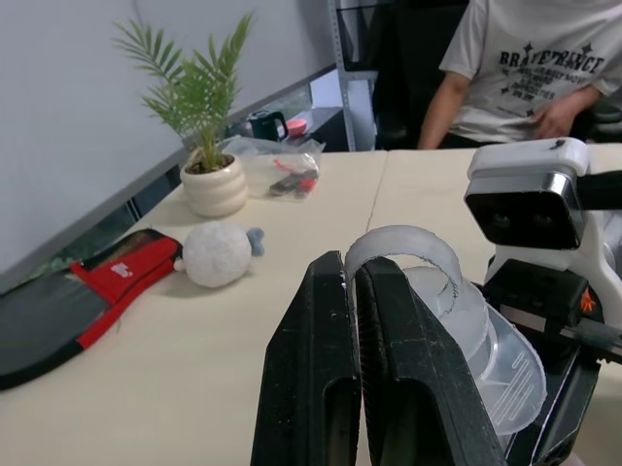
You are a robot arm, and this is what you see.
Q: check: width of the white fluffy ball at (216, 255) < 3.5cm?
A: No
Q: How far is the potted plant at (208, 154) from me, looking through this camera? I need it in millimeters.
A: Approx. 573mm
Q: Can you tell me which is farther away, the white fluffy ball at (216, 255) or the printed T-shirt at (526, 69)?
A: The printed T-shirt
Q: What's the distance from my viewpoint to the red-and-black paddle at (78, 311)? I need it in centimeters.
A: Approx. 42.3cm
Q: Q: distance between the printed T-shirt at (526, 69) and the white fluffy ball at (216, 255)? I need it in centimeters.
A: Approx. 99.0cm
